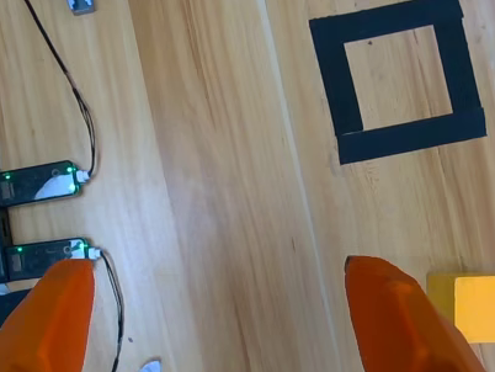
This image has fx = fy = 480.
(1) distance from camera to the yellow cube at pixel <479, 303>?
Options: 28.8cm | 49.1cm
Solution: 28.8cm
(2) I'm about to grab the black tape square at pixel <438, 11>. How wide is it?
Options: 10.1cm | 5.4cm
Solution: 10.1cm
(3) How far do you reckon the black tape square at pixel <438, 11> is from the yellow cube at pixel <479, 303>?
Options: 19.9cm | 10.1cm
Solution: 19.9cm
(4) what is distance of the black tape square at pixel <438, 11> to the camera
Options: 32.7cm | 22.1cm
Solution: 32.7cm
